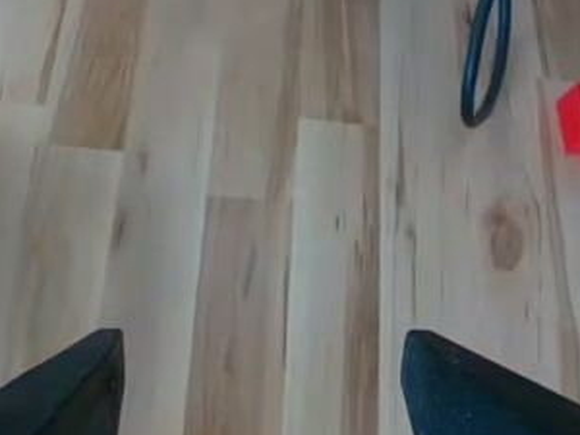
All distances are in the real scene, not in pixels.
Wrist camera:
<question>Straight-line distance, the spot at (43, 151) to the spot at (376, 76)? Round it.</question>
<answer>The distance of the spot at (43, 151) from the spot at (376, 76) is about 18 cm.</answer>
<question>depth from camera for the spot at (43, 151)
Round it.</question>
<answer>The spot at (43, 151) lies at roughly 30 cm from the camera.</answer>
<question>What's the spatial distance between the spot at (495, 397) and the spot at (292, 327)? Round it.</question>
<answer>Straight-line distance, the spot at (495, 397) to the spot at (292, 327): 22 cm.</answer>
<question>How far is the spot at (70, 97) from me, looking through this camera? Round it.</question>
<answer>Relative to the camera, the spot at (70, 97) sits at a depth of 32 cm.</answer>
<question>Estimate depth: the spot at (53, 331). Round it.</question>
<answer>Seen from the camera, the spot at (53, 331) lies at a depth of 27 cm.</answer>
